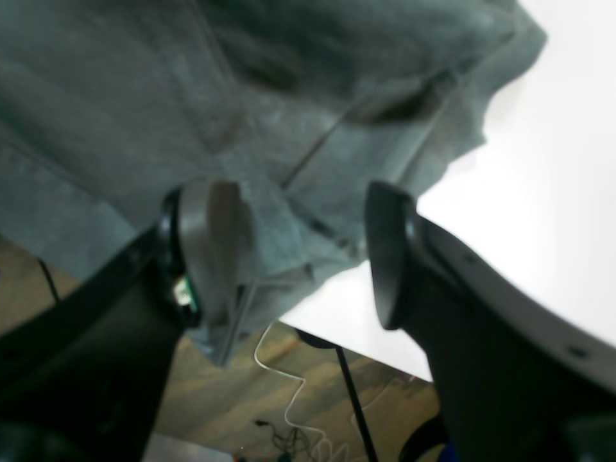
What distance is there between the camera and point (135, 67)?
110mm

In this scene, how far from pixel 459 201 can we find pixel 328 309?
82mm

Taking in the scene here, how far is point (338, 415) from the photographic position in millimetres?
1338

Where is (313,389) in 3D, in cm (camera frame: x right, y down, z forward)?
(1.9, 57.1, 126.8)

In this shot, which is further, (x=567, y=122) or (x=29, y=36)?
(x=567, y=122)

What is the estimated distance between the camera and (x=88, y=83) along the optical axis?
11.0 cm

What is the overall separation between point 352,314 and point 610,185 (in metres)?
0.14

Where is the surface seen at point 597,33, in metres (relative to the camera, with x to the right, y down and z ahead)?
(0.118, -0.081, 0.144)

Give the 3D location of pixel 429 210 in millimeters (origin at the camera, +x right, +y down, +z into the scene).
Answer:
(56, -10, 164)

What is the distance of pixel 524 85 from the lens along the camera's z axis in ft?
0.48

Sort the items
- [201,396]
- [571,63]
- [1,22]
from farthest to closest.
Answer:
[201,396], [571,63], [1,22]

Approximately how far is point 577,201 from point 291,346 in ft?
3.60

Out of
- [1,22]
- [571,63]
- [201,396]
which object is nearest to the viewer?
[1,22]

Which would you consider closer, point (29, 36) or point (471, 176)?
point (29, 36)

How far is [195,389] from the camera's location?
119.1 centimetres

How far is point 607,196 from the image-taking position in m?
0.17

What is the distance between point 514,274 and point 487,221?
3.8cm

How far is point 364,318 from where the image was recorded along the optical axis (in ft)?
0.60

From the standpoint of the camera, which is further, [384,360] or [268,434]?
[268,434]

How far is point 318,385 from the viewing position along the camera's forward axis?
1.26 metres

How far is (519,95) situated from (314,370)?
1.22 metres

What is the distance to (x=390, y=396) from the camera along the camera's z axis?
1.23 m

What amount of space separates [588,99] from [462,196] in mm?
66
